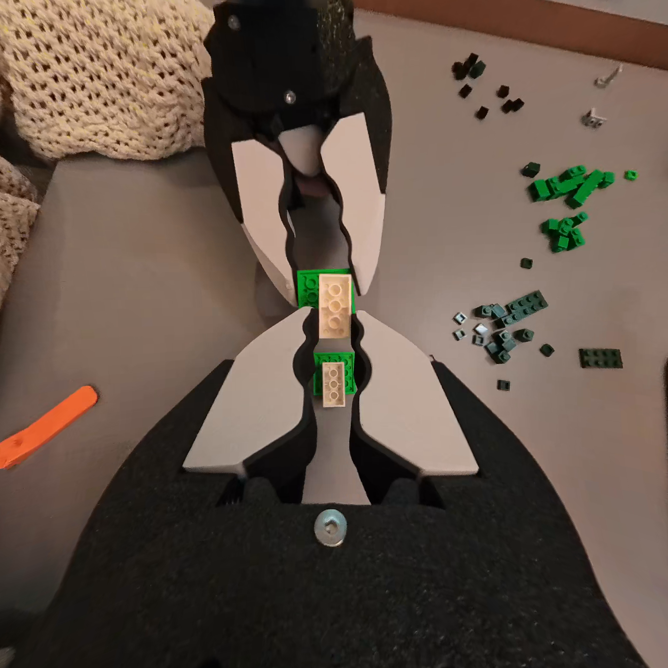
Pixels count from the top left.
<question>In three-dimensional space, how far apart are the cream brick at pixel (334, 307) and the green plate at pixel (307, 289)?</question>
<answer>approx. 3.2 centimeters</answer>
<question>What's the z-distance of the green plate at pixel (307, 289) from the camera?</question>
<answer>approx. 16.5 centimeters</answer>
<question>What distance separates the point at (472, 17) from the camera?</question>
<answer>approx. 27.3 centimeters</answer>
<question>What is the depth value of the cream brick at pixel (334, 307)?</question>
<answer>approx. 14.1 centimeters</answer>
<question>Please compute the straight-line distance between the point at (267, 399) and the point at (187, 166).</question>
<answer>approx. 25.8 centimeters</answer>
<question>Estimate the distance from the camera to the point at (523, 226).</question>
<answer>approx. 25.1 centimeters</answer>
<question>Identify whichever of the point at (267, 399) and the point at (187, 166) lies farther from the camera.</question>
<answer>the point at (187, 166)</answer>
<question>Estimate the distance from the camera to the point at (512, 211).</question>
<answer>approx. 25.3 centimeters</answer>
